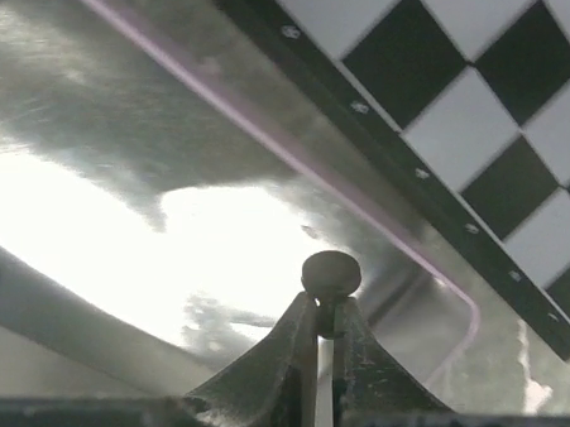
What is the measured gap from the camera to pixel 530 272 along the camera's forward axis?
211 mm

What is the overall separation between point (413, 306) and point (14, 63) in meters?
0.17

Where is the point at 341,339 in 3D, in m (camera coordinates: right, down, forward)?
(0.011, 0.024, 0.104)

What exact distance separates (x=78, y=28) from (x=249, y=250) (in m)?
0.09

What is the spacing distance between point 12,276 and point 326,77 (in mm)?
125

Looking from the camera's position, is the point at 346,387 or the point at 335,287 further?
the point at 335,287

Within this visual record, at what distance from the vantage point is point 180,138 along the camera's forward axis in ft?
0.61

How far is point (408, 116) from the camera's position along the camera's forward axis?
180mm

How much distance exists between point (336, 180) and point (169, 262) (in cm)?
6.7

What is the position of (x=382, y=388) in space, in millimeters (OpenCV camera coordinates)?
(15, 26, 79)

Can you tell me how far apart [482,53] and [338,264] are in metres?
0.09

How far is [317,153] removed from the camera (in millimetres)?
191

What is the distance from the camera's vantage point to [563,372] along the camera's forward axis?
258 millimetres

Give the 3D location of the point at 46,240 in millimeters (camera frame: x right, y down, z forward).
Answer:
(-79, 9, 193)

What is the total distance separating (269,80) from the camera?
18.2 centimetres

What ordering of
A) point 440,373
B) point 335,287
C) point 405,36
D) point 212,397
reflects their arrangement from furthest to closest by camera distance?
1. point 440,373
2. point 405,36
3. point 335,287
4. point 212,397

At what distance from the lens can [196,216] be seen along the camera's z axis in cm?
19.7

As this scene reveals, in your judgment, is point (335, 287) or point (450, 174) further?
point (450, 174)

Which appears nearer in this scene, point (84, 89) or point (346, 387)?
point (346, 387)

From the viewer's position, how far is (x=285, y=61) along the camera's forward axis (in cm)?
16.8

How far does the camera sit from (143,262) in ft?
0.66

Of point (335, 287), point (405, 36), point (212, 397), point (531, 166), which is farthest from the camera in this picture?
point (531, 166)

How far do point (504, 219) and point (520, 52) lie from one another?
0.200ft
